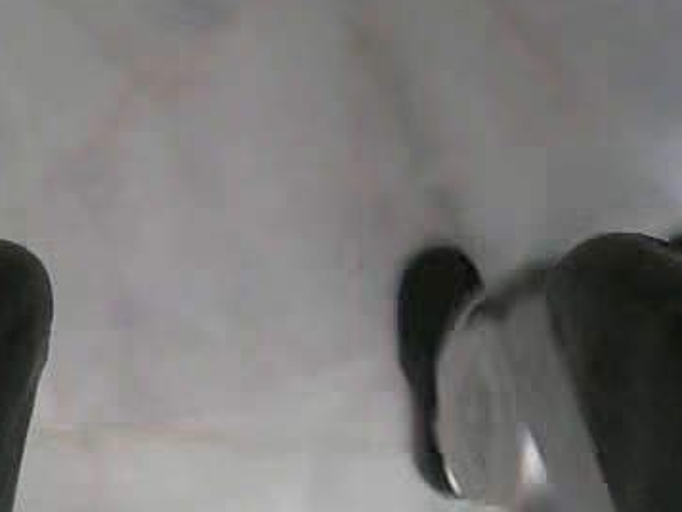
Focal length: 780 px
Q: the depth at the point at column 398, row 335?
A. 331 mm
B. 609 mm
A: B
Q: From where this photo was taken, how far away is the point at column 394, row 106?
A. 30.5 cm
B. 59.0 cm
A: B
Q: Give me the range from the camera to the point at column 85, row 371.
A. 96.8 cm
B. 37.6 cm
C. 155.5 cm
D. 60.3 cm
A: D
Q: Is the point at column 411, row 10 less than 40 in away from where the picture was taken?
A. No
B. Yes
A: B
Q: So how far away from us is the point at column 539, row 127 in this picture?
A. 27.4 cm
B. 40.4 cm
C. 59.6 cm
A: C
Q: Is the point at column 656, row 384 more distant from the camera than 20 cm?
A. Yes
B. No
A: B
